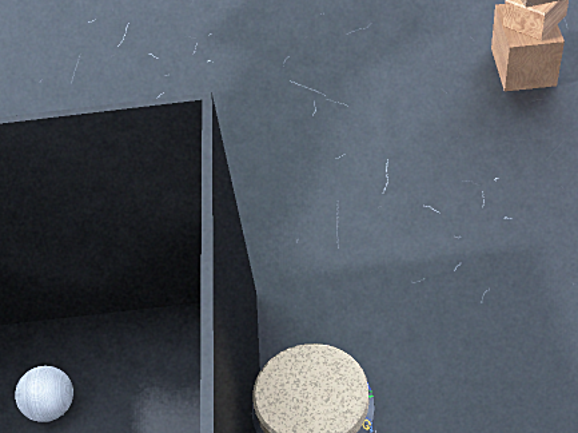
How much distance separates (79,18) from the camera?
1042mm

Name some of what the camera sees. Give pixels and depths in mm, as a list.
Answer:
- ball [44,393]: 643 mm
- block [534,16]: 826 mm

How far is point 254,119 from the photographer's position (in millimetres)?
888

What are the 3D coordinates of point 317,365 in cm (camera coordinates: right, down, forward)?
(1.7, 9.2, 52.5)

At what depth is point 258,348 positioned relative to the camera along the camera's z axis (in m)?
0.692

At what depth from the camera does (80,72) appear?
97.1 centimetres

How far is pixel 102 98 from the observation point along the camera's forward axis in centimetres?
93.7

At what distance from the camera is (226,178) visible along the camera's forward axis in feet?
1.975

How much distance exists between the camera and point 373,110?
87.9 centimetres

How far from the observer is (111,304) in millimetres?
728
